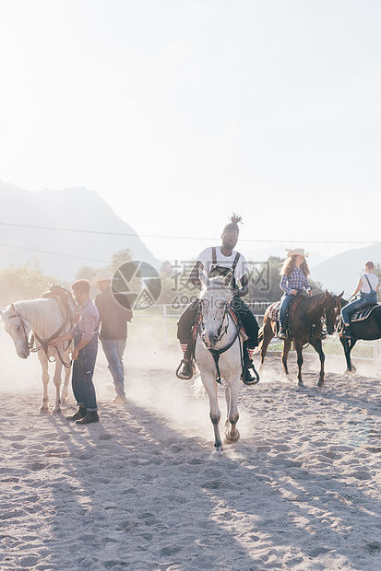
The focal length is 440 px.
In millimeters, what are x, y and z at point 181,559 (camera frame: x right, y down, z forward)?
(-63, 1863, 2982)

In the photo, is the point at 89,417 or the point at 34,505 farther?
the point at 89,417

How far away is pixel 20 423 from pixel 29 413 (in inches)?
27.0

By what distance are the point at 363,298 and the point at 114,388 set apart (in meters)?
6.07

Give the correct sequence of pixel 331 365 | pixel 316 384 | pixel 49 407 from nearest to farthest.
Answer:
pixel 49 407 < pixel 316 384 < pixel 331 365

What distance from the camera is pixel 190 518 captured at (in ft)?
11.7

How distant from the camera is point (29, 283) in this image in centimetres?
4784

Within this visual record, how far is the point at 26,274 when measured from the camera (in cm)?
4859

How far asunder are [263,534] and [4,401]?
6.26 m

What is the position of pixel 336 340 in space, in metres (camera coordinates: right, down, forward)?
(8.45, 3.18, 25.47)

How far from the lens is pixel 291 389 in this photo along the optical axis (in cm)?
908

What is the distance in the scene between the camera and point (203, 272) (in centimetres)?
495

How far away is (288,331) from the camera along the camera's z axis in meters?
9.81

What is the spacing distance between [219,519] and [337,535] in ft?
2.97

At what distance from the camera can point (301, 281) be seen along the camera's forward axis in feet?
32.4

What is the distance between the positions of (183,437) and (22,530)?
2783 mm

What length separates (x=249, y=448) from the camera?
5395 millimetres

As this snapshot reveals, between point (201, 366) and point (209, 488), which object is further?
point (201, 366)

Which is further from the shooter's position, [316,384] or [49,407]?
[316,384]

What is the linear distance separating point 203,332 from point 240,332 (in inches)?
33.5

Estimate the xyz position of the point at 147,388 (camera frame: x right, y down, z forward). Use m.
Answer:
(-0.95, 2.24, 9.58)

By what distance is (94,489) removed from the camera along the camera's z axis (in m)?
4.19

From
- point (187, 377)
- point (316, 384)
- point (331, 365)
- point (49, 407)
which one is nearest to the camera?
point (187, 377)
